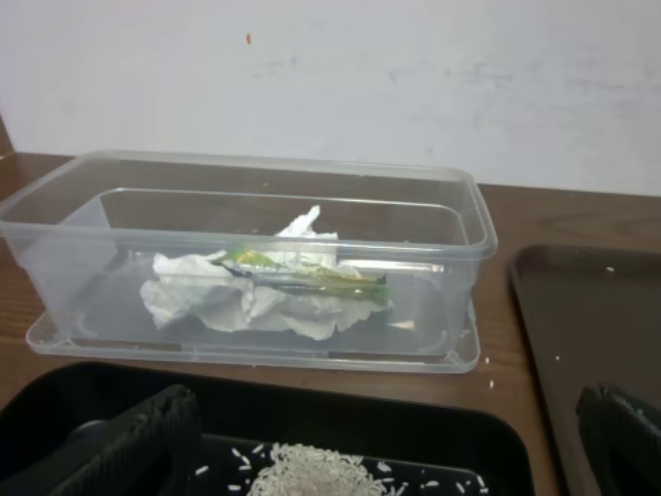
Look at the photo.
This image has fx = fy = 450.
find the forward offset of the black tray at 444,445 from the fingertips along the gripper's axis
about 10.5 cm
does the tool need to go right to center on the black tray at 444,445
yes
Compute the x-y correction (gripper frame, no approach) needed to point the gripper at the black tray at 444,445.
3.2 cm right, 13.7 cm down
